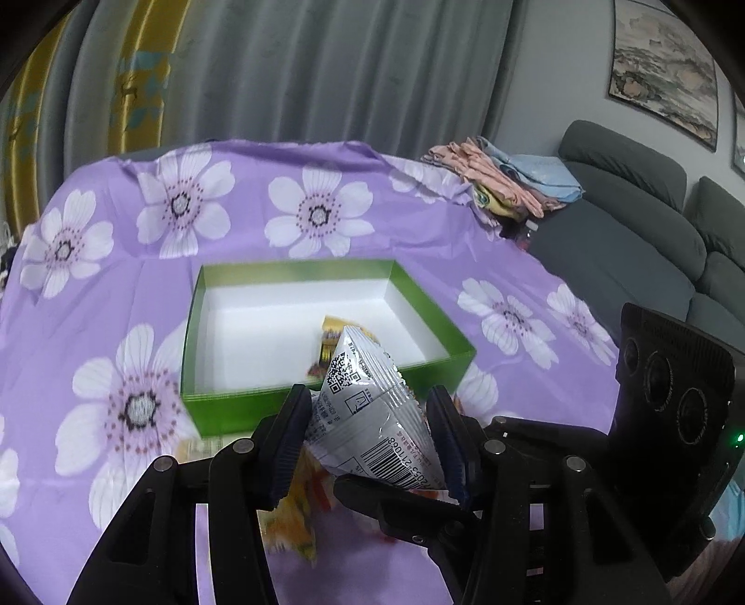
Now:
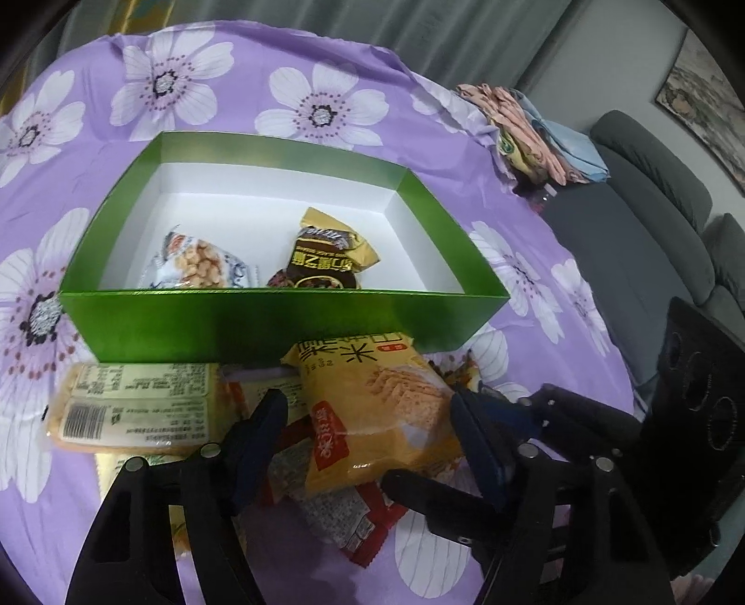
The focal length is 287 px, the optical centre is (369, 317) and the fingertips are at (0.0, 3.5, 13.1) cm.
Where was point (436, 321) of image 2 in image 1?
[428, 379]
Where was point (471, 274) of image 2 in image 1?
[450, 339]
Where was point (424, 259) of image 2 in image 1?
[418, 332]
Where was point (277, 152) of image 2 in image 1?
[291, 270]
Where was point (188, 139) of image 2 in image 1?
[223, 270]
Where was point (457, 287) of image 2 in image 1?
[443, 351]
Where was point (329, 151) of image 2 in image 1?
[330, 262]
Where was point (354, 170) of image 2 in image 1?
[352, 272]
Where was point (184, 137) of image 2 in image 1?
[220, 268]
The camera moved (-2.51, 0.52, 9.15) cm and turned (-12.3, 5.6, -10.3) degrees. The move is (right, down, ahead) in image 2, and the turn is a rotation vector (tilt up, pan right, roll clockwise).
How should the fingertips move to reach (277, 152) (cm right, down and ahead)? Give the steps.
Match in image 1: (291, 270)
Lens distortion: too large to triangulate
Estimated depth ≈ 23.1 cm
Right of the camera ≈ -8.8 cm
Down from the camera ≈ -15.8 cm
From the fingertips = (right, down, depth) - fingertips = (-8.8, -15.8, 23.1) - (0.0, 3.5, 13.1) = (-8.8, -19.3, 10.0) cm
Is that point where the fingertips would close? no
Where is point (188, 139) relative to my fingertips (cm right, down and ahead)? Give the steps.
Match in image 1: (223, 270)
Lens distortion: too large to triangulate
Estimated depth ≈ 18.3 cm
Right of the camera ≈ -16.4 cm
Down from the camera ≈ -16.1 cm
From the fingertips = (right, down, depth) - fingertips = (-16.4, -16.1, 18.3) - (0.0, 3.5, 13.1) = (-16.4, -19.6, 5.2) cm
Is that point where the fingertips would close? no
